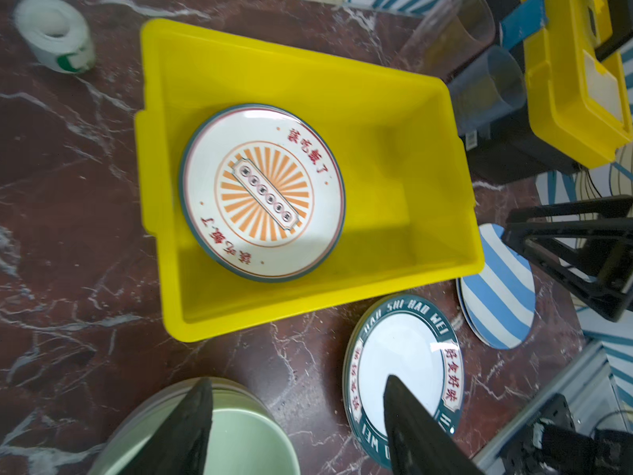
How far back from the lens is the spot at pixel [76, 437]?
I'd say 21.9 centimetres.
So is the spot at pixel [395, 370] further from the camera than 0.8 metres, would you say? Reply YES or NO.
NO.
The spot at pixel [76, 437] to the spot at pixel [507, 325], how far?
Estimated: 61.5 centimetres.
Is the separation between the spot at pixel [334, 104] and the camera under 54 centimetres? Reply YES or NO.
YES.
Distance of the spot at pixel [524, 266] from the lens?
Roughly 54.5 centimetres.
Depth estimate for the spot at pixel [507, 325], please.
49.8 centimetres.
